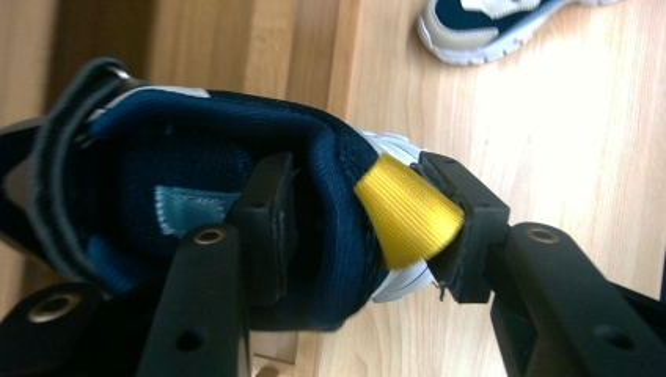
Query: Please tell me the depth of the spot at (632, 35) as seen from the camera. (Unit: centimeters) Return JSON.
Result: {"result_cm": 31.2}
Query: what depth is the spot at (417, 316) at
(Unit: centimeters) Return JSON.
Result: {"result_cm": 34.5}
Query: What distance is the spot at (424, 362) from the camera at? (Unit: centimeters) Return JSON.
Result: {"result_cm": 34.3}
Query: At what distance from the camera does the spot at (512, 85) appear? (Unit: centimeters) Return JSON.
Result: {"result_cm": 33.1}
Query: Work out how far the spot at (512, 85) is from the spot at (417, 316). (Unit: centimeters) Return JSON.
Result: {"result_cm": 24.8}
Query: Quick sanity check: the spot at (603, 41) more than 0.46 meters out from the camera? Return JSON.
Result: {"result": false}
